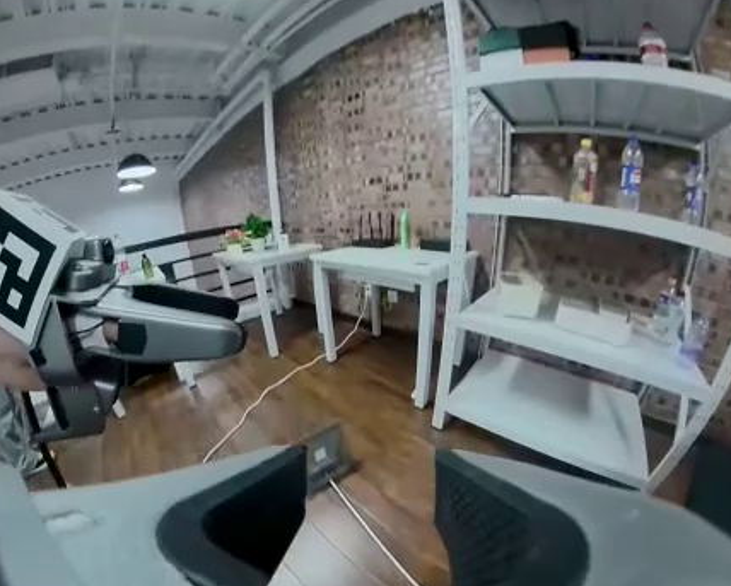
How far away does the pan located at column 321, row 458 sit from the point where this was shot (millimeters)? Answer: ~900mm
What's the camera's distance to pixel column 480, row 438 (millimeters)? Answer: ~1036mm
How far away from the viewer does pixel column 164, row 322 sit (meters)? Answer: ~0.138m
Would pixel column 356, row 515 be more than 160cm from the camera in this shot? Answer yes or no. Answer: No
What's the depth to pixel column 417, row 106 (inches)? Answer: ~56.3in
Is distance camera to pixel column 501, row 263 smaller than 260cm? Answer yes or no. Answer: Yes
